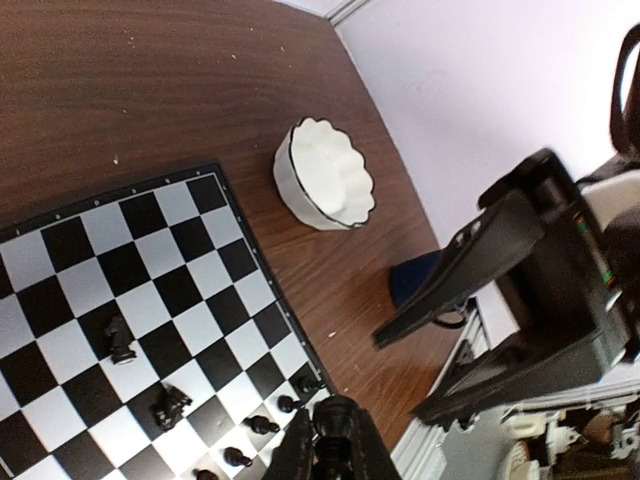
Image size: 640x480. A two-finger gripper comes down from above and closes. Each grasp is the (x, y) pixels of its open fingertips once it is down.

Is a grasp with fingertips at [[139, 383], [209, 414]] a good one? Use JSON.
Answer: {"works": true}

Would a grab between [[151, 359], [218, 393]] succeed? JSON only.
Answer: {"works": false, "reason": "misses"}

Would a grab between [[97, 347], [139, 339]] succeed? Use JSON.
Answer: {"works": true}

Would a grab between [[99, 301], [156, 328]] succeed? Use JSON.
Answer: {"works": false, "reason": "slips"}

